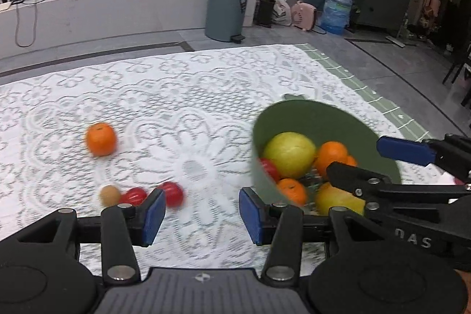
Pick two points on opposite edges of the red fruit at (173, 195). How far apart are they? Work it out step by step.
True size ≈ 3.1 cm
Opposite edges: (167, 181), (178, 206)
Size in pixels = √((178 - 167)² + (206 - 181)²) = 27 px
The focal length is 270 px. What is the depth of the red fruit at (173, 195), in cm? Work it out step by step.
Distance from the camera = focal length · true size / size in pixels = 270 · 3.1 / 27 = 31.0 cm
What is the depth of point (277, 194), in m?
0.235
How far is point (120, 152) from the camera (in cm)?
35.3
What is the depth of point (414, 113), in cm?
137.2
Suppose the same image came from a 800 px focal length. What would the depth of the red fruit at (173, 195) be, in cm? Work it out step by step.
Distance from the camera = focal length · true size / size in pixels = 800 · 3.1 / 27 = 91.9 cm
